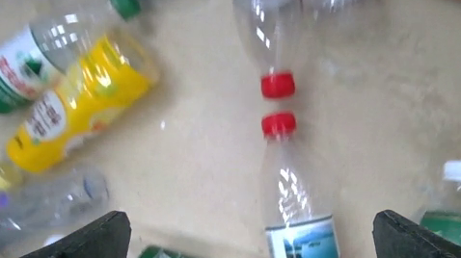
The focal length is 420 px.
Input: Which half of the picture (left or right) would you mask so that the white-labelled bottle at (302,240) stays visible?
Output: left
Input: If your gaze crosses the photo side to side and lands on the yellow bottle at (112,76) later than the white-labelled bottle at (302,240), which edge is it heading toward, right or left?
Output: left
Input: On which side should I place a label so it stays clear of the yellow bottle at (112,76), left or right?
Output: right
